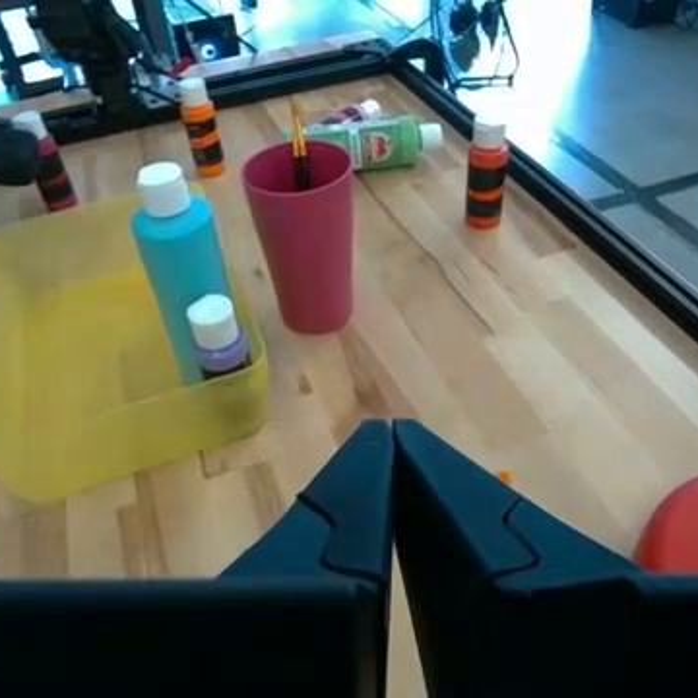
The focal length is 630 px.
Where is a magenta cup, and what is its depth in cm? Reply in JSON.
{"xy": [303, 220], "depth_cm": 41.3}
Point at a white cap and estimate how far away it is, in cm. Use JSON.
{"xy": [161, 181], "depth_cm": 35.2}
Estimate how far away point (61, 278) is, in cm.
56.3
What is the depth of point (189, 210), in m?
0.365
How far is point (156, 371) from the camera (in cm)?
47.7
